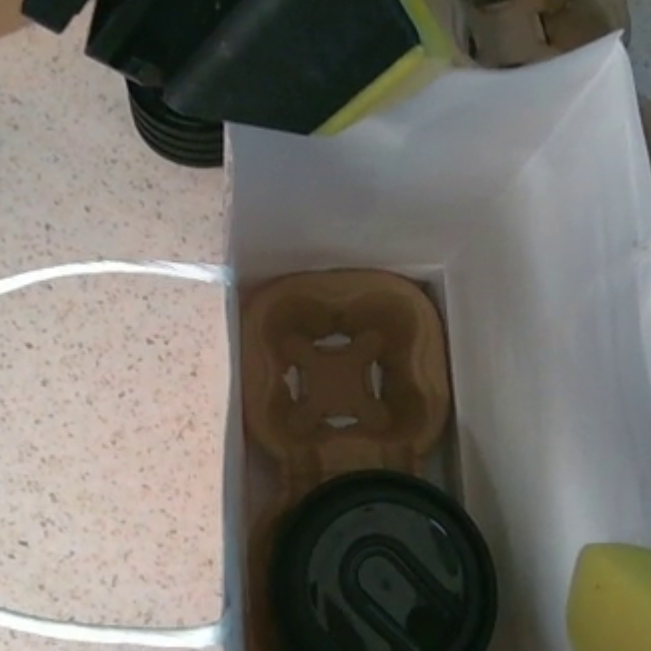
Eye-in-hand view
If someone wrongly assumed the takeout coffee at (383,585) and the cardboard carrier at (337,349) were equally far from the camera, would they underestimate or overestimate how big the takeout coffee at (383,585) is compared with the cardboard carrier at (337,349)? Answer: overestimate
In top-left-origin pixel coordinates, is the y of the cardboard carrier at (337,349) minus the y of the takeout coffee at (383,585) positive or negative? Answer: negative
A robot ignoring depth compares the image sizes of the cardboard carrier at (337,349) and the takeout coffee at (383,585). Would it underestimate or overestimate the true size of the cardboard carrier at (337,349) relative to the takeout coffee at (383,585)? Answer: underestimate
